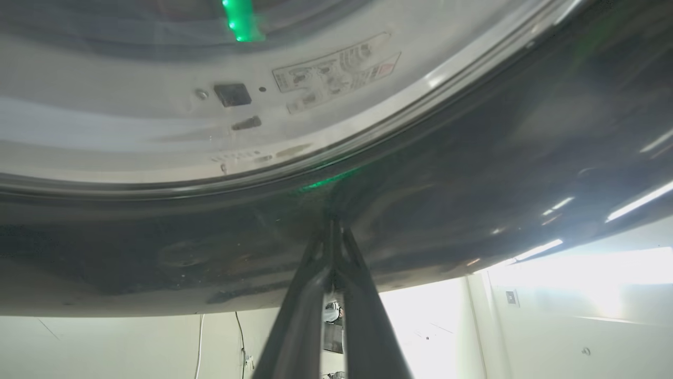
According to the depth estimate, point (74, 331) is 18.7 inches from the camera.
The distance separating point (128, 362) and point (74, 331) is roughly 6.0 inches.
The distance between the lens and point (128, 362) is 22.3 inches.
